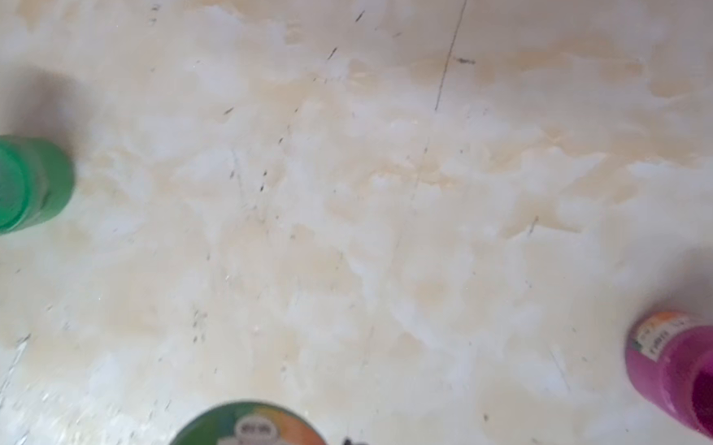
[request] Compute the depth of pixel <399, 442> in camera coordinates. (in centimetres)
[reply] That's 23.0 centimetres.
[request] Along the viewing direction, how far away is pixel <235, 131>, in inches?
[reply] Approximately 8.3 inches.
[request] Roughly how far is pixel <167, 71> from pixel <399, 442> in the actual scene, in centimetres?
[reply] They're about 16.5 centimetres apart.
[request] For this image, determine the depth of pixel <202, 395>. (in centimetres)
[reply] Close to 22.1 centimetres.
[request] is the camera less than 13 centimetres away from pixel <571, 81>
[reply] no
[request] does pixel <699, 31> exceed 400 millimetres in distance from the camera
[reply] no
